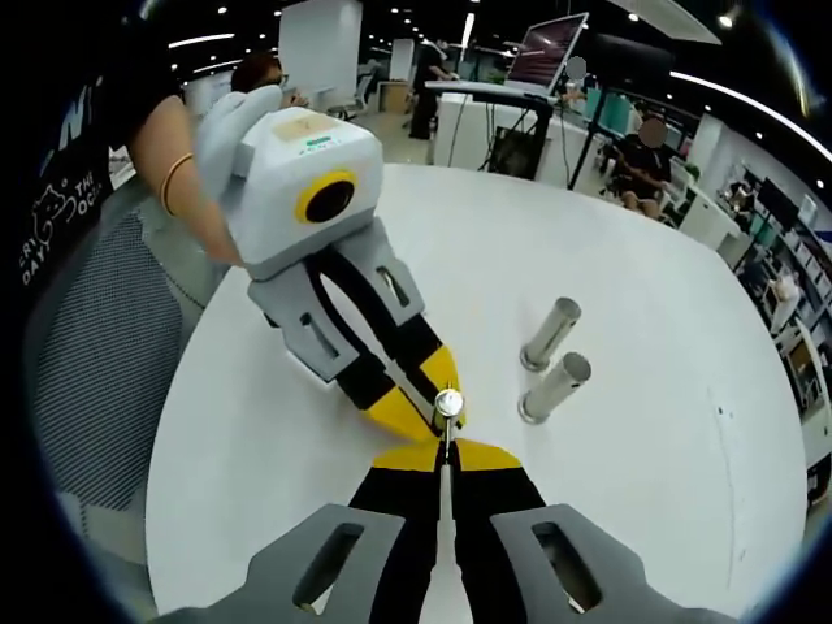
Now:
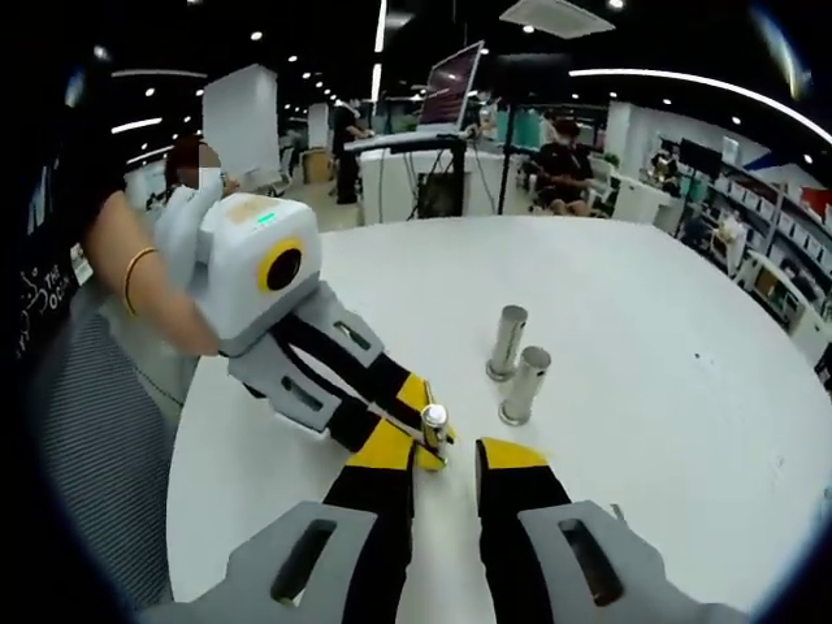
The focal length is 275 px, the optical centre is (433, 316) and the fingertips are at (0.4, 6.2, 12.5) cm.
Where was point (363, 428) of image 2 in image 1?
[374, 389]
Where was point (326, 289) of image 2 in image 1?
[379, 227]
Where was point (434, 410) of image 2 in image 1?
[451, 397]
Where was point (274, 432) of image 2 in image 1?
[283, 366]
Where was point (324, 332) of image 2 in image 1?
[364, 275]
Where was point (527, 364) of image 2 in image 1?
[564, 371]
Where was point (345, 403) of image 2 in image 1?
[362, 358]
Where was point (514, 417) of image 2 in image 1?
[531, 414]
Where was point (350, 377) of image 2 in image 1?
[378, 331]
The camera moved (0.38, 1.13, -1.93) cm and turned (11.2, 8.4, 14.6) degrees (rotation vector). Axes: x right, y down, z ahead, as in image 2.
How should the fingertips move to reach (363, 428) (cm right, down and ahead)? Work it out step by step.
In image 1: (374, 389)
Lens distortion: too large to triangulate
Depth by eye ≈ 13.1 cm
Right of the camera ≈ -3.6 cm
Down from the camera ≈ 5.8 cm
Offset = (right, down, depth) − fingertips = (-3.6, 5.8, 13.1) − (0.4, 6.2, 12.5) = (-4.0, -0.4, 0.6) cm
If I closed now, would that point be between the fingertips? maybe
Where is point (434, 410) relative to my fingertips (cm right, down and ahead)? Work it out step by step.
In image 1: (451, 397)
Lens distortion: small
With the camera's turn undone = (451, 397) rotated by (-11.2, -8.4, -14.6) degrees = (439, 456)
Disparity in y = 456 − 410 = 46 px
Pixels from centre = 456 − 316 = 140 px
Depth = (focal length × move down − pixels from centre × move ahead) / disparity = (275 × 1.13 − 140 × (-1.93)) / 46 = (310.75 − (-270.2)) / 46 = 580.95 / 46 = 12.6 cm
Right of the camera ≈ 0.1 cm
Down from the camera ≈ 4.5 cm
Offset = (right, down, depth) − fingertips = (0.1, 4.5, 12.6) − (0.4, 6.2, 12.5) = (-0.3, -1.7, 0.1) cm
If I closed now, would that point be between the fingertips? maybe
